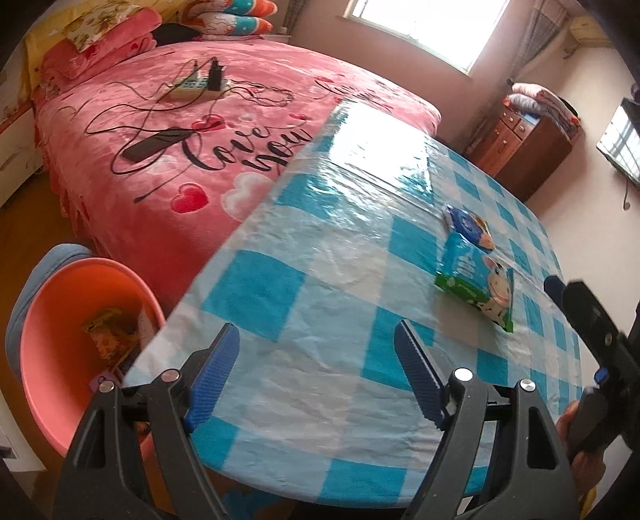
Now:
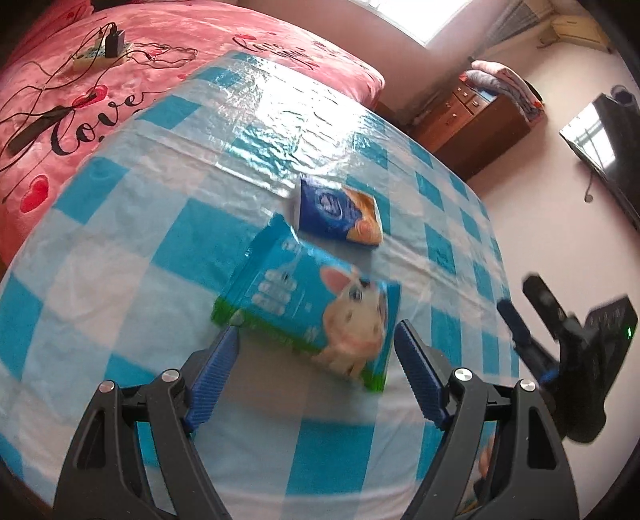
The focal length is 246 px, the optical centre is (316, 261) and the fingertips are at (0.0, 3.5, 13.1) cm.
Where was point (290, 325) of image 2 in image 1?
[476, 284]
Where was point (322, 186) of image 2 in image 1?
[460, 212]
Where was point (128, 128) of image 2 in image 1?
[320, 157]
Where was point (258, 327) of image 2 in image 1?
[462, 286]
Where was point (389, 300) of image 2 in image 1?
[509, 277]
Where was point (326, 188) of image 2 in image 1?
[461, 213]
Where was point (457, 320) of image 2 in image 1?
[537, 305]
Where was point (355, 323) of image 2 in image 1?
[499, 286]
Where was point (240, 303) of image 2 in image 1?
[451, 273]
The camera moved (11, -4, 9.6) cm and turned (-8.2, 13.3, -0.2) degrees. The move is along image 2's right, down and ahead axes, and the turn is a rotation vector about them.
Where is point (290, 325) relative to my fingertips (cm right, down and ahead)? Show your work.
Same point in image 1: (476, 284)
Lens distortion: too large to triangulate
Estimated depth ≈ 12.0 cm
Right of the camera = (x - centre x) × depth / focal length = (290 - 316) × 12.0 / 246 = -1.3 cm
Down from the camera = (y - centre y) × depth / focal length = (325 - 261) × 12.0 / 246 = 3.1 cm
From the fingertips = (right, down, depth) - fingertips = (-1.3, 3.1, 12.0) - (0.0, 3.5, 13.1) = (-1.3, -0.4, -1.1) cm
Would the fingertips close on that exact spot? yes
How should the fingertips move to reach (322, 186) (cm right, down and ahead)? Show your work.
Same point in image 1: (460, 212)
Lens distortion: too large to triangulate
Estimated depth ≈ 19.0 cm
Right of the camera ≈ 0.5 cm
Down from the camera ≈ -6.0 cm
From the fingertips = (right, down, depth) - fingertips = (0.5, -6.0, 19.0) - (0.0, 3.5, 13.1) = (0.5, -9.5, 5.9) cm
Would the fingertips close on that exact spot? no
